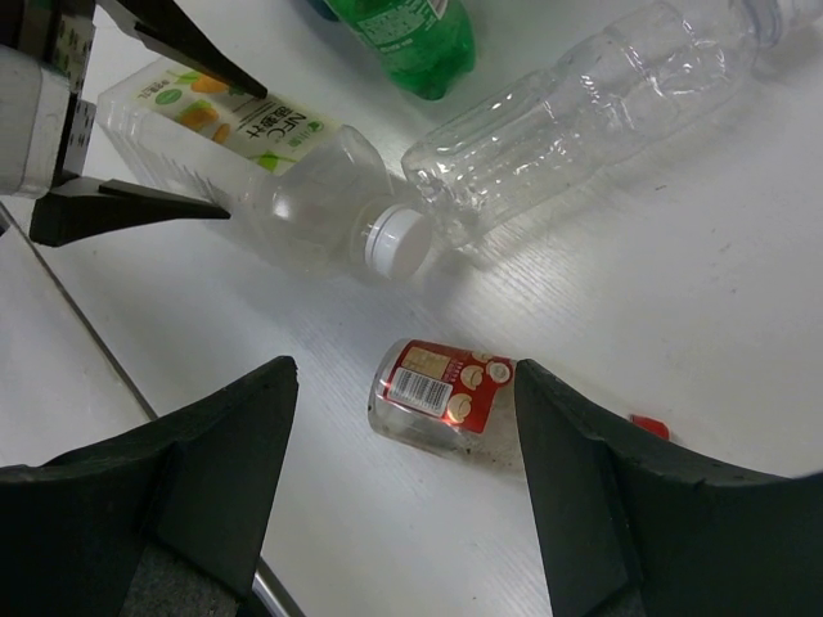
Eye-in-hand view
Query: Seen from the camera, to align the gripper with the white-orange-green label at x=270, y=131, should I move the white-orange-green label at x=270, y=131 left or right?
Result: right
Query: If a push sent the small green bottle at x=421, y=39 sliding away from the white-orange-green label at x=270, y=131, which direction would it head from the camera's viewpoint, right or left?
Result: right
